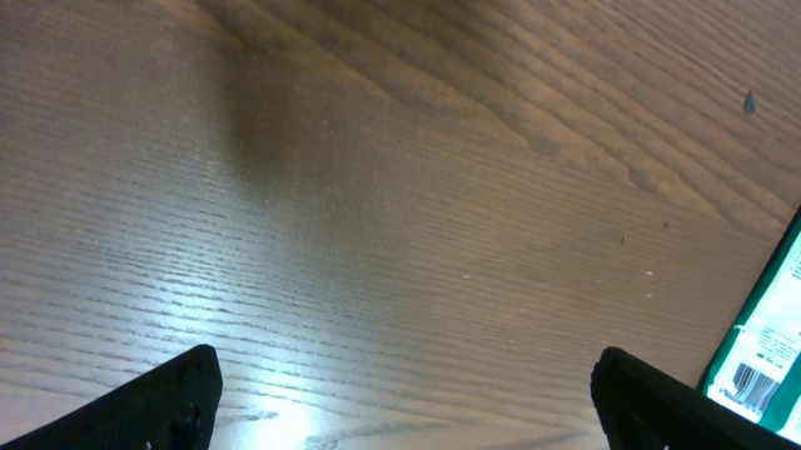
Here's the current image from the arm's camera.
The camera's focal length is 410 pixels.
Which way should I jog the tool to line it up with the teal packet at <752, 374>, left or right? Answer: right
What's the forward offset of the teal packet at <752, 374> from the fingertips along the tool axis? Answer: 17 cm
